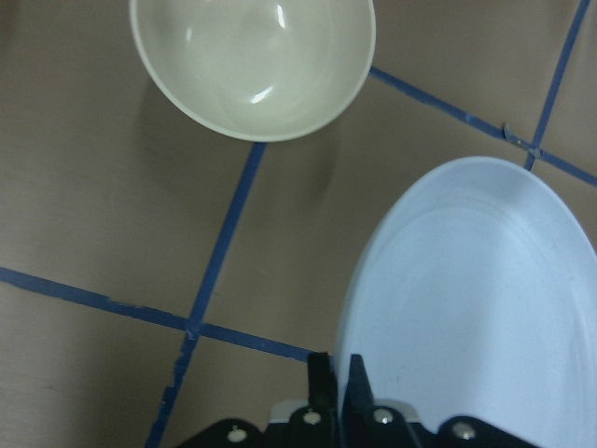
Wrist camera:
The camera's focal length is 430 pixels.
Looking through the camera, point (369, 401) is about 4.9 inches away.
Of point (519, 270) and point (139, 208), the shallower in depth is point (519, 270).
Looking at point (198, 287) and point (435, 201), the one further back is point (198, 287).
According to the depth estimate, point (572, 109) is 16.6 inches from the camera.
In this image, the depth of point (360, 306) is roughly 7.3 inches.
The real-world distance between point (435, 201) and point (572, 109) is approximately 12.5 inches.
